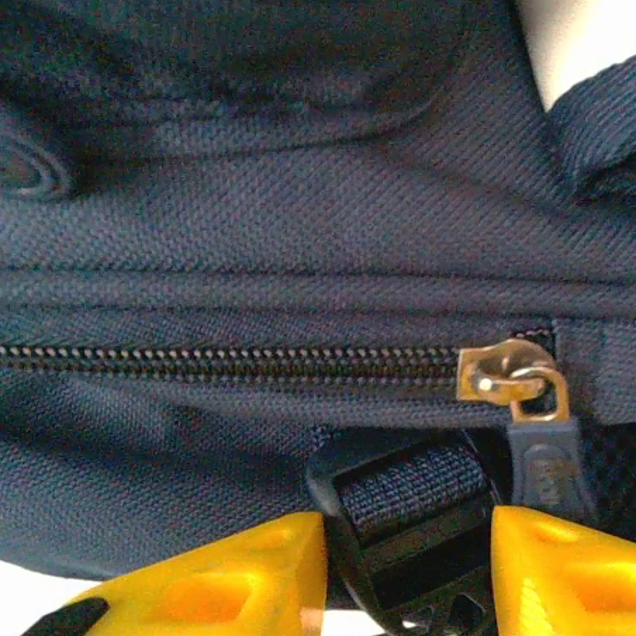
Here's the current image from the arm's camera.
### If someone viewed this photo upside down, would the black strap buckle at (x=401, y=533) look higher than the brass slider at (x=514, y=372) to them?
Yes

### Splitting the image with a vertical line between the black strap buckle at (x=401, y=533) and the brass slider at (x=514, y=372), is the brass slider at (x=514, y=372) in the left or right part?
Right

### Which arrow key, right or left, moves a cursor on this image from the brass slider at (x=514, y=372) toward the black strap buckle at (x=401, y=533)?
Left

